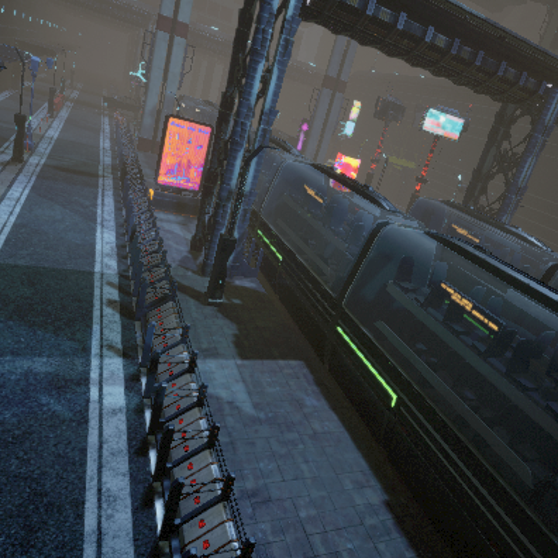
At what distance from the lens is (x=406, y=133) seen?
50343 mm

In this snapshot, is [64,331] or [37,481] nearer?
[37,481]

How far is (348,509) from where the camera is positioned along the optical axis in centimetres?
912

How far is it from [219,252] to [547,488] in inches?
434

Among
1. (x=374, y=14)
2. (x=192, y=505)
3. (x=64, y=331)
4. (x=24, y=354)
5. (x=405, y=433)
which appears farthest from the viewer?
(x=374, y=14)

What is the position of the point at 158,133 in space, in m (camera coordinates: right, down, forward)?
(-9.43, -11.71, 37.03)

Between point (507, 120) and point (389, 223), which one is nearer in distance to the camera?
point (389, 223)

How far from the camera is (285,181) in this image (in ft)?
63.8

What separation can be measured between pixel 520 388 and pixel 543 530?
9.11 feet

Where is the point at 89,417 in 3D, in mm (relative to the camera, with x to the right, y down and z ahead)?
(-3848, 2859, 9875)

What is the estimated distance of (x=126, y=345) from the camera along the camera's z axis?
1250cm

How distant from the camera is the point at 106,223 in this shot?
67.4ft

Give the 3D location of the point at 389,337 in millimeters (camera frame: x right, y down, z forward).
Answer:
(2816, 1463, 11115)

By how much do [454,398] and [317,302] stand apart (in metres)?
6.16

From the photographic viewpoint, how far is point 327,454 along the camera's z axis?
34.2 ft

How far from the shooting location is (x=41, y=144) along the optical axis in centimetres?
3083

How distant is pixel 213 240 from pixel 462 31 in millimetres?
12486

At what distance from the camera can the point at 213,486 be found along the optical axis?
8.05 metres

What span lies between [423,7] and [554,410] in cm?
1466

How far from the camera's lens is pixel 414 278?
43.2 ft

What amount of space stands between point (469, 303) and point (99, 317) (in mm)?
10067

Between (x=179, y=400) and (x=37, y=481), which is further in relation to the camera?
(x=179, y=400)

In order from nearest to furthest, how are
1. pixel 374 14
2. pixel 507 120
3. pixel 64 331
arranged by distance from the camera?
pixel 64 331
pixel 374 14
pixel 507 120
